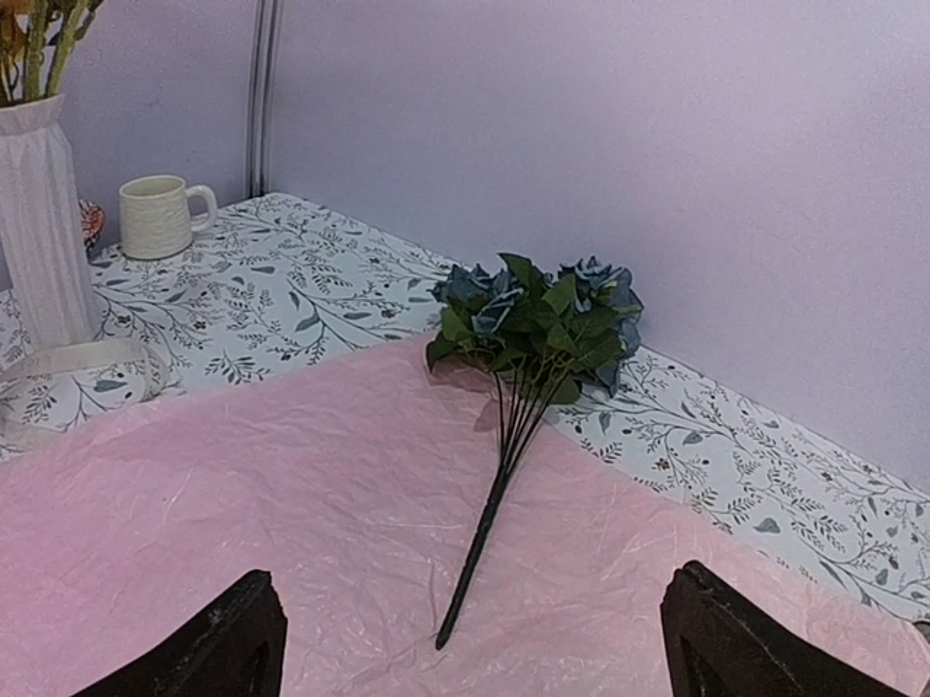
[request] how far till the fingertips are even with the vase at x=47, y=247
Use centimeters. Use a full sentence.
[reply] Along where the gripper points, the separation between its tips and the vase at x=47, y=247 is 25.5 centimeters.
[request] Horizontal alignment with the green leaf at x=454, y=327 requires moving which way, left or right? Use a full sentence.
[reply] To bring the tool in line with the green leaf at x=454, y=327, nudge it left.
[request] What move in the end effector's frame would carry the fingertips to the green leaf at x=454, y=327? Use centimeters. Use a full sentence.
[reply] The gripper should go 1.2 centimeters left, 9.6 centimeters down and 36.8 centimeters forward.
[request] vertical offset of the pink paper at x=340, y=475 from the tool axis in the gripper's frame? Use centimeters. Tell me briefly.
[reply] Move 14.2 centimeters down.
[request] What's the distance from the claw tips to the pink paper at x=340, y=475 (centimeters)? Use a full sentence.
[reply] The Euclidean distance from the gripper fingertips to the pink paper at x=340, y=475 is 26.7 centimeters.
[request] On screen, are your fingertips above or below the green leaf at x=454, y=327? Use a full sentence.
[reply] In the image, the fingertips are below the green leaf at x=454, y=327.
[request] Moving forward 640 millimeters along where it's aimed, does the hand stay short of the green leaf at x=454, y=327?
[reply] No.
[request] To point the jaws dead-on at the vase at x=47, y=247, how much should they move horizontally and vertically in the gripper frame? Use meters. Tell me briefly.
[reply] The gripper should go 0.358 meters left and 0.031 meters up.
